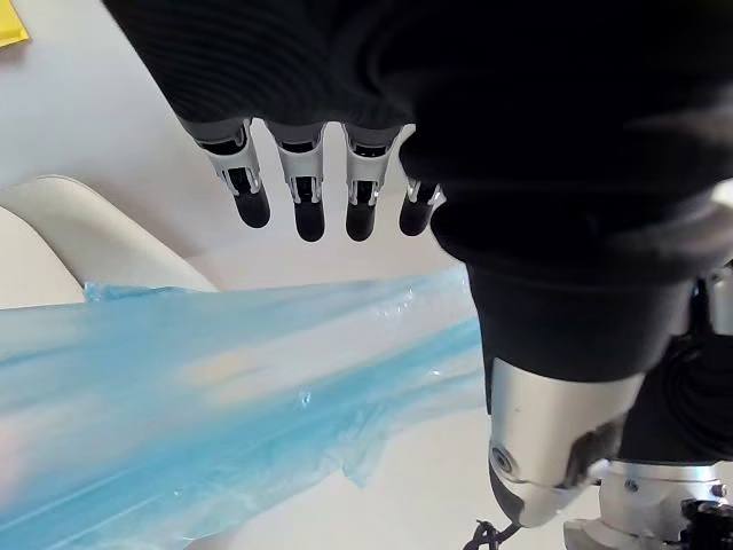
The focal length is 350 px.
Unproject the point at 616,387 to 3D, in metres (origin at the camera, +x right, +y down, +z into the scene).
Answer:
(0.042, 0.018, 0.061)

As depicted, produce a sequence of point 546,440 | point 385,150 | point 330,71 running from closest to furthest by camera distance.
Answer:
point 330,71, point 546,440, point 385,150

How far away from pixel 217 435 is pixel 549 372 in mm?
204

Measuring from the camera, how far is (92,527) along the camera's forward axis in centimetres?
14.8

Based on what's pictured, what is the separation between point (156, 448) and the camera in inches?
6.96

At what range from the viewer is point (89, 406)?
16.2 centimetres

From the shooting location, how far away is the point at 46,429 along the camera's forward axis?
0.15 metres

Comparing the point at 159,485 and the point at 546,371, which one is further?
the point at 159,485

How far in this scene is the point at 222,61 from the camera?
0.167 feet

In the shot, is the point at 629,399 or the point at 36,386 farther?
the point at 36,386

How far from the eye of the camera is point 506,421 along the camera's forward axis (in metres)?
0.08

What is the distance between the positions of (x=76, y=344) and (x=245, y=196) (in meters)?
0.11

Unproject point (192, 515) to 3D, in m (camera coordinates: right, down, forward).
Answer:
(-0.101, 0.127, 0.191)

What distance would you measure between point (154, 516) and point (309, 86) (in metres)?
0.21

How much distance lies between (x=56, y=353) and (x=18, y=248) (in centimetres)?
76.8

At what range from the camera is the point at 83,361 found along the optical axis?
0.17 metres

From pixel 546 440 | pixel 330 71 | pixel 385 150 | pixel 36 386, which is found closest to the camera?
pixel 330 71

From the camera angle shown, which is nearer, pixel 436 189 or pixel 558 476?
pixel 558 476

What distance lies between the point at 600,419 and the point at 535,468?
0.02 metres

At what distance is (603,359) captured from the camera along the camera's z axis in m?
0.06

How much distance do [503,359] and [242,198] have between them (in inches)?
5.16

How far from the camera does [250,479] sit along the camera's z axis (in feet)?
0.75

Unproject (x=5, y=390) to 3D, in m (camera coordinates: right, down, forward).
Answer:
(-0.158, 0.045, 0.145)
